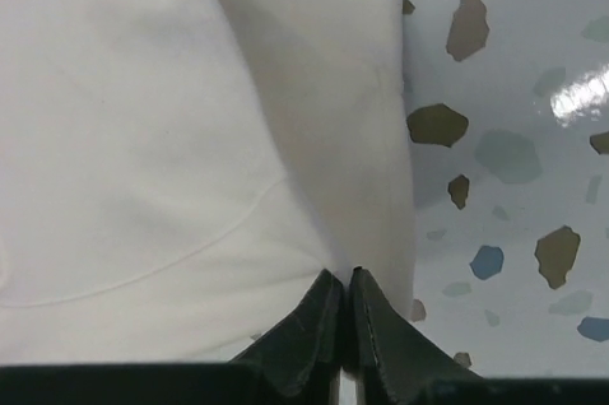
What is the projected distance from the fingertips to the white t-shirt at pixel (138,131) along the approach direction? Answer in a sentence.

Along where the gripper points, the separation between its tips and the white t-shirt at pixel (138,131) is 7.1 centimeters.

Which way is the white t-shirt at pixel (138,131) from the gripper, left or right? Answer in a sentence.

To grasp the white t-shirt at pixel (138,131), the jaws have to slide left.

